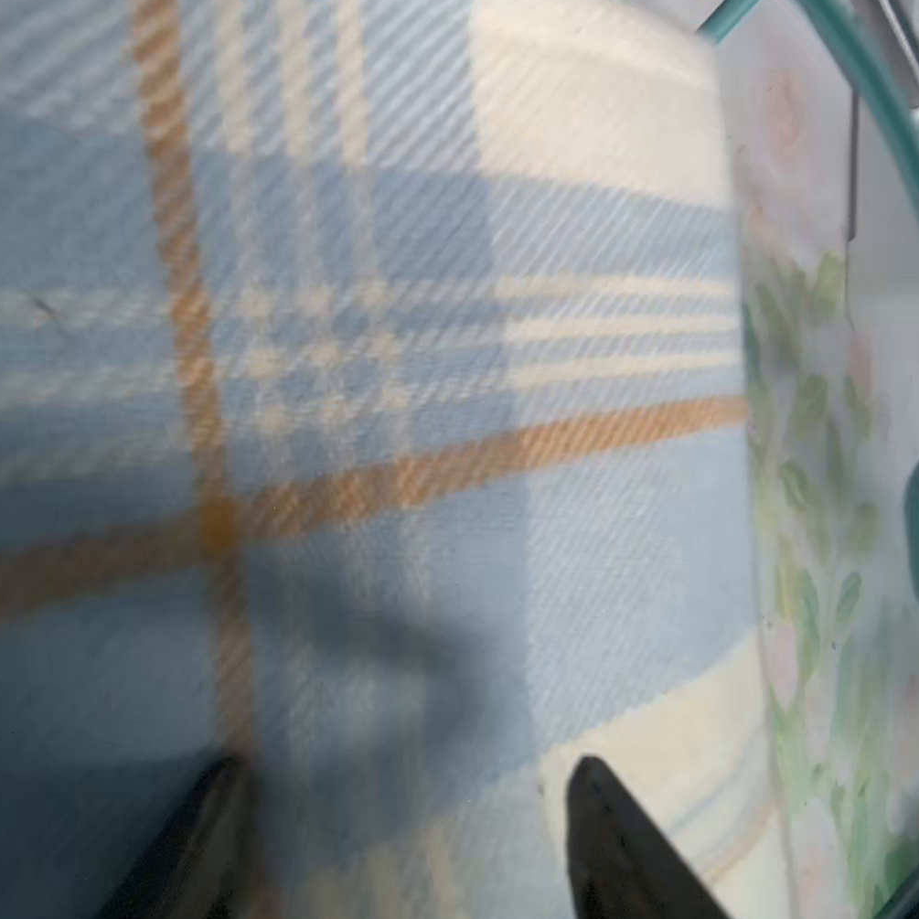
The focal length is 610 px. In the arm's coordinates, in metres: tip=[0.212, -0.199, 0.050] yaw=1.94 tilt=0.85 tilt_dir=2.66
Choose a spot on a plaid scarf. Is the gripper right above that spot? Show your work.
Plaid scarf: at (121, 309)
Spot straight below the gripper: (382, 755)
Error right in the picture ≈ -0.041 m
Error up in the picture ≈ 0.062 m
Picture right, in the arm's axes = (cos(yaw), sin(yaw)) = (cos(1.94), sin(1.94)) = (-0.361, 0.933)
Picture up, in the arm's axes = (-sin(yaw), cos(yaw)) = (-0.933, -0.361)
Move = error right × picture right + error up × picture up = -0.041 × (-0.361, 0.933) + 0.062 × (-0.933, -0.361) = (-0.043, -0.061) m
Goal = tip + move = (0.212, -0.199) + (-0.043, -0.061) = (0.169, -0.260) m
Length of the move = √((-0.043)² + (-0.061)²) = 0.075 m
Lined up (within 0.02 m)? 0.075 ≥ 0.02, so no
